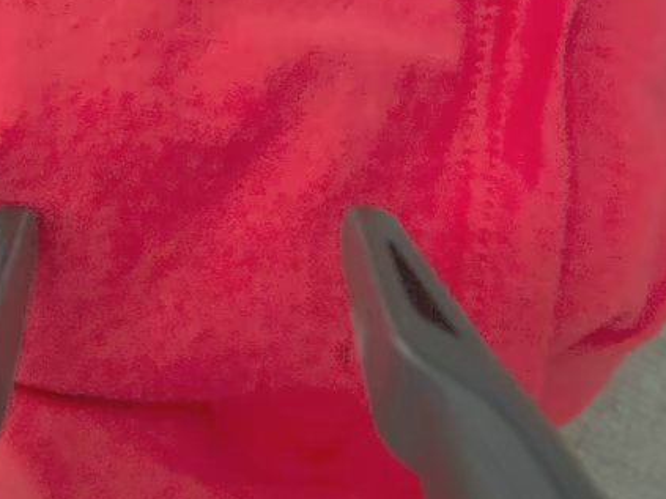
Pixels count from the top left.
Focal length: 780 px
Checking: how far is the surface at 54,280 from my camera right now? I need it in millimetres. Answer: Approximately 111 millimetres.
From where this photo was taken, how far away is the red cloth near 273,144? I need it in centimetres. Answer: Approximately 11.9 centimetres.
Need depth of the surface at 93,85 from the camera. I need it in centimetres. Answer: Approximately 10.6 centimetres.
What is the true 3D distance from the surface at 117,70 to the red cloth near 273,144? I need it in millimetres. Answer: Approximately 27 millimetres.
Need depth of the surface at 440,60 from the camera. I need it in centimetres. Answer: Approximately 12.9 centimetres.
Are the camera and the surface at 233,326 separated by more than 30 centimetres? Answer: Nope.
